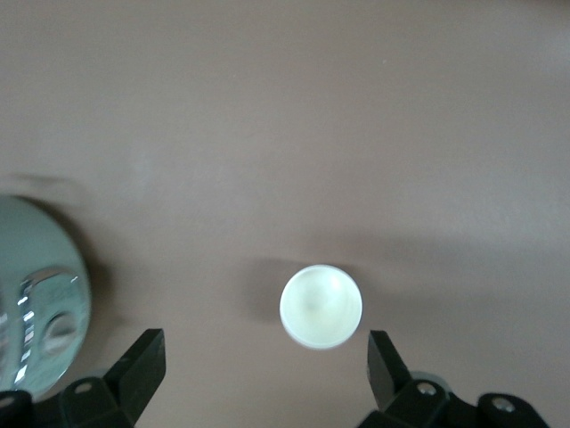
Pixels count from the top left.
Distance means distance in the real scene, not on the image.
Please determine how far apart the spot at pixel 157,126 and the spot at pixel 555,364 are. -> about 21.3 inches
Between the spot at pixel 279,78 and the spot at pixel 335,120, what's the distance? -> about 3.2 inches
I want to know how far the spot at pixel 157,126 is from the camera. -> about 16.0 inches
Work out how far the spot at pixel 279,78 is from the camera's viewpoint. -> about 15.8 inches
